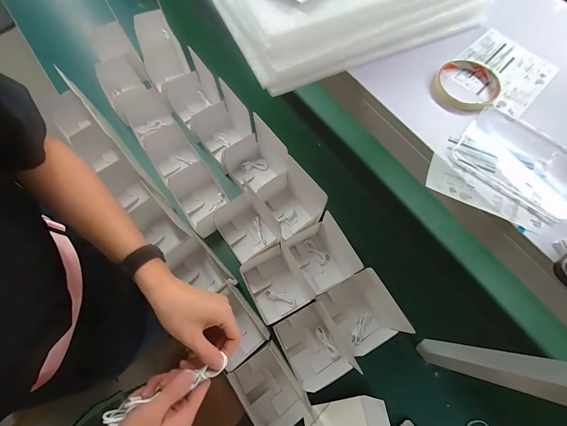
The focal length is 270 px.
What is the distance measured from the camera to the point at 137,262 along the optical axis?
34.7cm

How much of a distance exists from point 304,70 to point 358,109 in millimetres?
106

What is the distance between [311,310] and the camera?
673mm

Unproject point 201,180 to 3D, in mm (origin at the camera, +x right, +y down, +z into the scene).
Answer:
(-246, -97, 803)

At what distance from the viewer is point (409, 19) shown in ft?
1.15

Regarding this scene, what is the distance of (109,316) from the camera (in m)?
0.50

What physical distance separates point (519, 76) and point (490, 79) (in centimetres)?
4.8

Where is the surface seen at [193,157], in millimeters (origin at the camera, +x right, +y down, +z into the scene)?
(-275, -169, 820)

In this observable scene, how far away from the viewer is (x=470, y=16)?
1.281 feet

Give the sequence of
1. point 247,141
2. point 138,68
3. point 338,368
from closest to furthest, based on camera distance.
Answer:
1. point 338,368
2. point 247,141
3. point 138,68

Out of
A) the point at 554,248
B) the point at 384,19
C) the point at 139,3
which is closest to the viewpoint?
the point at 554,248

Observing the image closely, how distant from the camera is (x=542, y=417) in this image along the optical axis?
1.921 feet

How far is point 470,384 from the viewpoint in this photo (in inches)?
25.33

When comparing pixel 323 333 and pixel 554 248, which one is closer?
pixel 554 248

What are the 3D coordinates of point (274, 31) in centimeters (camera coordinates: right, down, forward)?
(-1.0, -20.7, 30.6)

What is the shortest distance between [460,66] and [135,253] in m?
0.51

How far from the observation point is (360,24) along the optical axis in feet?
1.07

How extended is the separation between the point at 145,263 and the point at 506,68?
564 millimetres

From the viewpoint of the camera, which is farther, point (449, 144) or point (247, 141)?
point (247, 141)

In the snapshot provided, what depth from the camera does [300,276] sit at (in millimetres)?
699

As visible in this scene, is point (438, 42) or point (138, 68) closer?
point (438, 42)

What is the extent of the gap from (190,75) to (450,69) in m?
0.73
